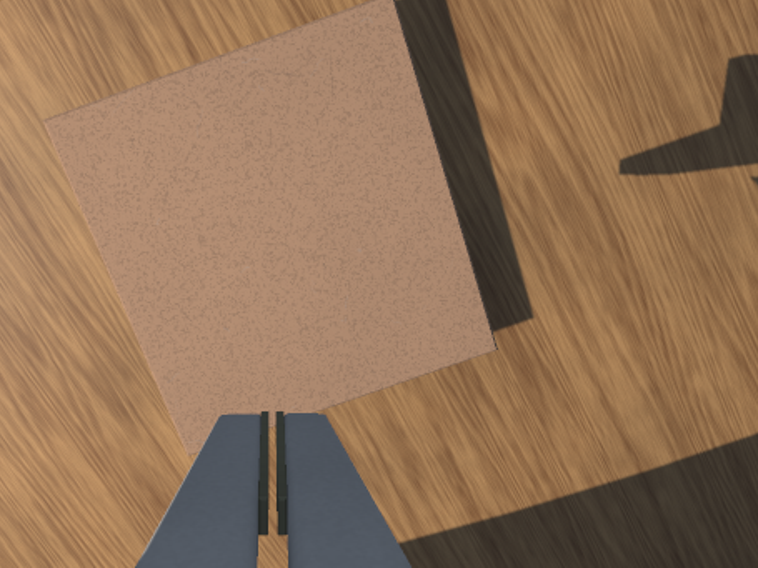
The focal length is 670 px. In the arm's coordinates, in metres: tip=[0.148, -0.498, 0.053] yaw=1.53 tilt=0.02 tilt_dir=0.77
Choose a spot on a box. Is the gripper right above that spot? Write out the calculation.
Box: at (280, 222)
Spot straight below the gripper: (268, 260)
Offset right in the picture ≈ 0.005 m
Offset up in the picture ≈ 0.012 m
Picture right, in the arm's axes = (cos(yaw), sin(yaw)) = (cos(1.53), sin(1.53)) = (0.041, 0.999)
Picture up, in the arm's axes = (-sin(yaw), cos(yaw)) = (-0.999, 0.041)
Move = offset right * picture right + offset up * picture up = 0.005 * (0.041, 0.999) + 0.012 * (-0.999, 0.041) = (-0.012, 0.005) m
New position = tip + move = (0.148, -0.498) + (-0.012, 0.005) = (0.136, -0.493) m
Distance to move = sqrt((-0.012)^2 + 0.005^2) = 0.013 m
Lined up (within 0.02 m)? 0.013 < 0.02, so yes
